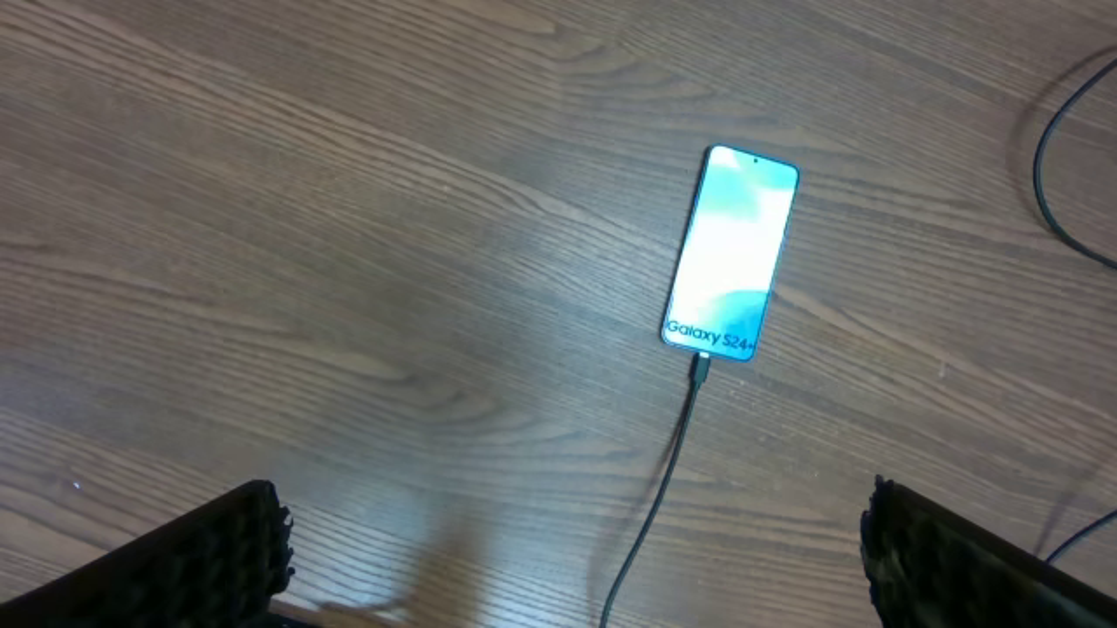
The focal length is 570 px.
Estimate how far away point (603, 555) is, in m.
0.440
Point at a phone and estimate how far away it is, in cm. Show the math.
Position in the image: (746, 184)
Edge pixels: (705, 351), (755, 155)
Span in the image = sqrt((755 - 705)^2 + (351 - 155)^2) = 202 px
Real span: about 15.4 cm
Distance = focal length * real span / span in the image = 570 * 15.4 / 202 = 43.5 cm
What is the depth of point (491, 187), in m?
0.423
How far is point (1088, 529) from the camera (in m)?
0.472
